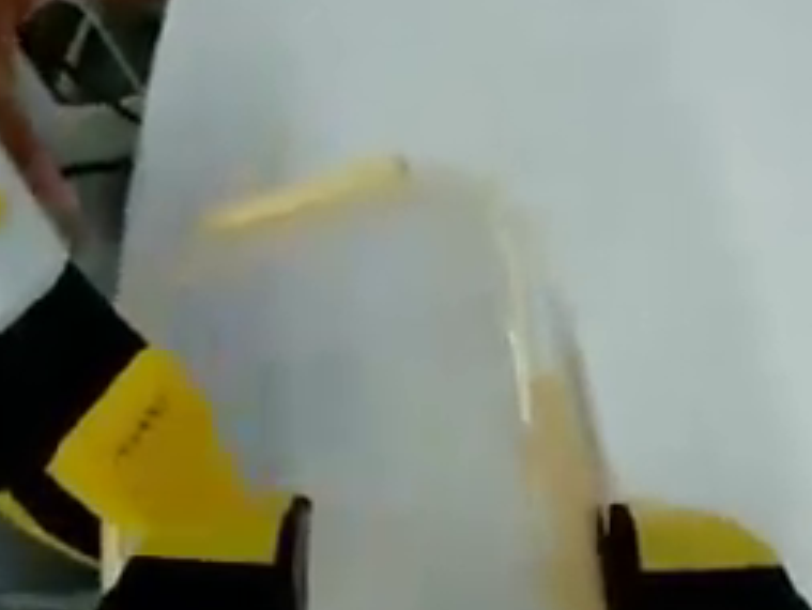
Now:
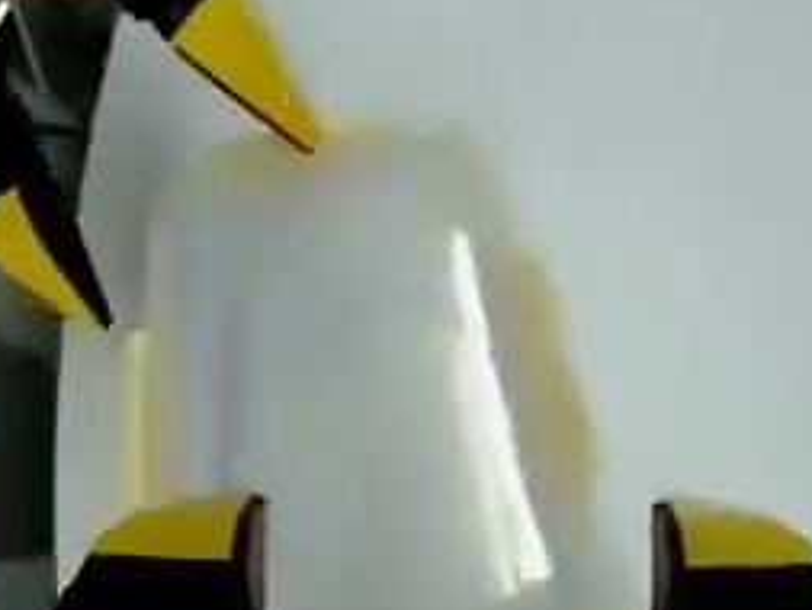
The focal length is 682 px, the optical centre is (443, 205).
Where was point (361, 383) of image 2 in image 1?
[404, 463]
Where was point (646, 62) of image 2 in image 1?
[752, 27]
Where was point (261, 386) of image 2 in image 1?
[299, 461]
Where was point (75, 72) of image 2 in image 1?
hidden
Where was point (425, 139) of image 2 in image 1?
[483, 150]
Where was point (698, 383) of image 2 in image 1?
[806, 470]
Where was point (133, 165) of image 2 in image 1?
[174, 198]
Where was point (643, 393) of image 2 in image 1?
[737, 483]
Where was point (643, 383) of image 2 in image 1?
[738, 470]
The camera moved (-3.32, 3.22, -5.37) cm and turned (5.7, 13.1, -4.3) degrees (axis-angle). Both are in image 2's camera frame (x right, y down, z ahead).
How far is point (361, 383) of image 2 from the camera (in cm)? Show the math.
Same point in image 1: (404, 463)
Lens distortion: too large to triangulate
Estimated depth ≈ 23.6 cm
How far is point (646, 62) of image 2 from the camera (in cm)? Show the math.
Same point in image 1: (752, 27)
Lens distortion: too large to triangulate
Estimated depth ≈ 30.8 cm
